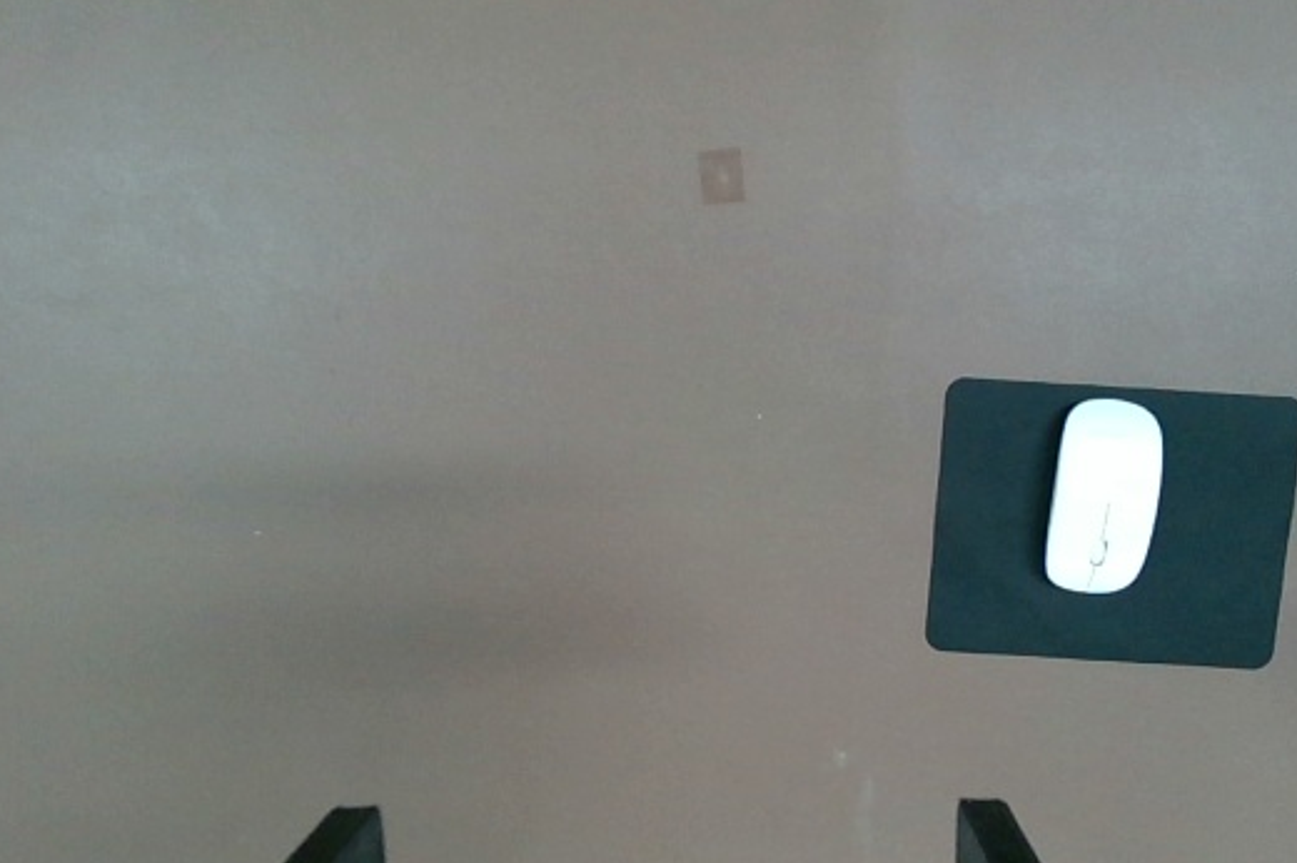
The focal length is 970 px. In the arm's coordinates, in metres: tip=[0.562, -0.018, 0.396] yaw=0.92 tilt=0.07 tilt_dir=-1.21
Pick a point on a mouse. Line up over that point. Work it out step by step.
Mouse: pixel (1108, 467)
Going straight down, the gripper lands at: (743, 461)
Gap right in the image ~ 0.206 m
Gap up in the image ~ -0.004 m
Image right, in the arm's axes = (cos(yaw), sin(yaw)) = (cos(0.92), sin(0.92)) = (0.606, 0.796)
Image up, in the arm's axes = (-sin(yaw), cos(yaw)) = (-0.796, 0.606)
Move = gap right * image right + gap up * image up = 0.206 * (0.606, 0.796) + (-0.004) * (-0.796, 0.606) = (0.128, 0.162) m
Goal = tip + move = (0.562, -0.018) + (0.128, 0.162) = (0.690, 0.144) m
Length of the move = sqrt(0.128**2 + 0.162**2) = 0.206 m
Lined up already (within 0.02 m)? 0.206 >= 0.02, so no
